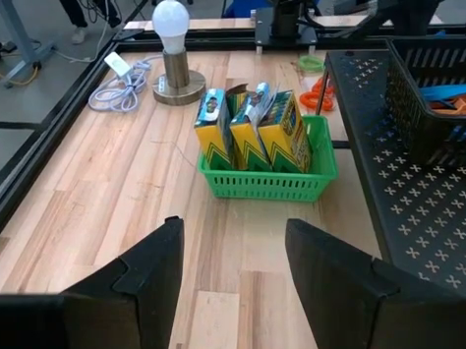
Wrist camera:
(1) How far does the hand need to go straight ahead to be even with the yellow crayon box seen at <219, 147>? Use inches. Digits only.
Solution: 10.0
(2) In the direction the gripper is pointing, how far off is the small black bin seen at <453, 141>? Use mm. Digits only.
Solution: 106
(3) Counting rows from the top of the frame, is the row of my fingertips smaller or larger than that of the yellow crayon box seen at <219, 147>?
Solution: larger
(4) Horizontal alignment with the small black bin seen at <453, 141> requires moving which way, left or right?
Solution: right
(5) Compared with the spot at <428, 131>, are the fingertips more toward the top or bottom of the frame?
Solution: bottom
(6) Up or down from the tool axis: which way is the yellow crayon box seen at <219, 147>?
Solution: down
